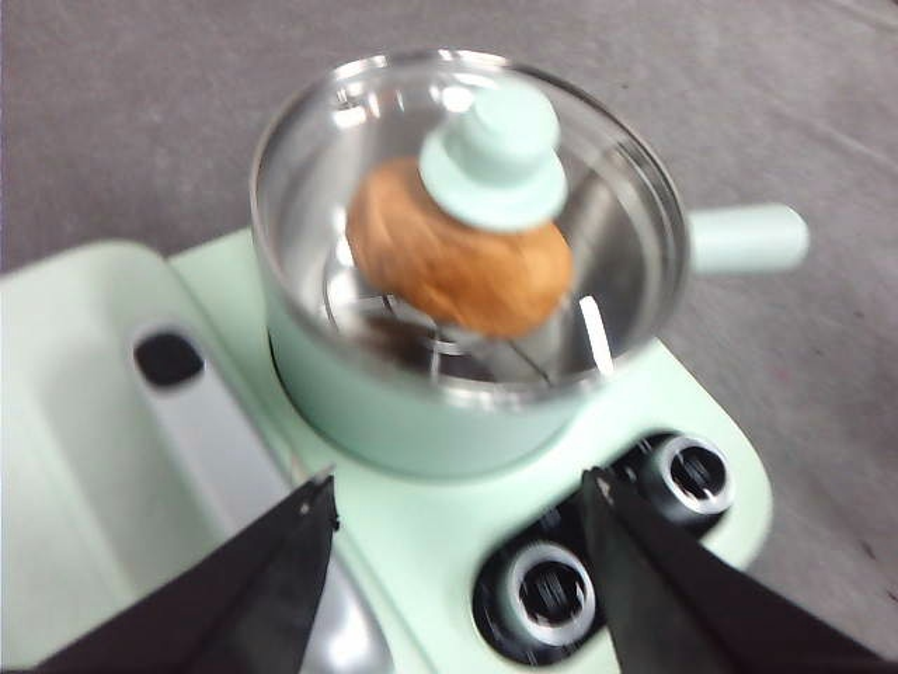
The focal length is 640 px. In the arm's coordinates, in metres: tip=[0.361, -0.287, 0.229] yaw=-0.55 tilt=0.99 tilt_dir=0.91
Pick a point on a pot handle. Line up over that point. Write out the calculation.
Pot handle: pixel (744, 239)
Where the gripper would land: (406, 636)
Error right in the image ≈ 0.140 m
Error up in the image ≈ 0.155 m
Image right, in the arm's axes = (cos(yaw), sin(yaw)) = (cos(-0.55), sin(-0.55)) = (0.853, -0.523)
Image up, in the arm's axes = (-sin(yaw), cos(yaw)) = (0.523, 0.853)
Move = error right · image right + error up · image up = 0.140 · (0.853, -0.523) + 0.155 · (0.523, 0.853) = (0.200, 0.059) m
Goal = tip + move = (0.361, -0.287) + (0.200, 0.059) = (0.561, -0.228) m
Length of the move = √(0.200² + 0.059²) = 0.209 m
Lined up before moving (within 0.02 m)? 0.209 ≥ 0.02, so no
